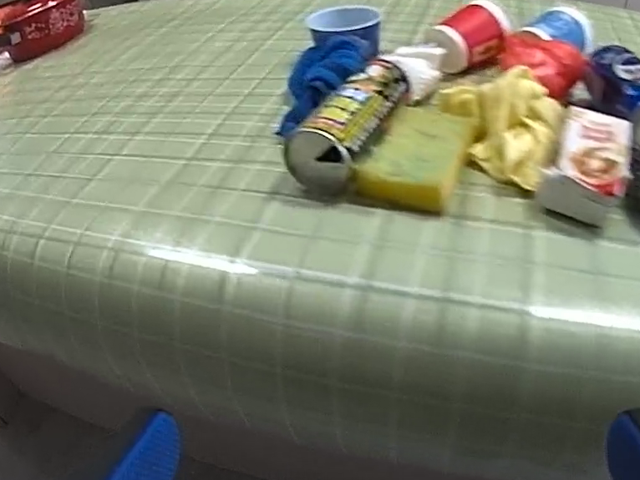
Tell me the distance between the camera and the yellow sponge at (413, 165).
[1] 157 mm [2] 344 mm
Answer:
2
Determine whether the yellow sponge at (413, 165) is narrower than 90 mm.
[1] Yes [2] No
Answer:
1
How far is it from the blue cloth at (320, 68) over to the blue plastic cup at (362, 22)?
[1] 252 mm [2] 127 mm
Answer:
2
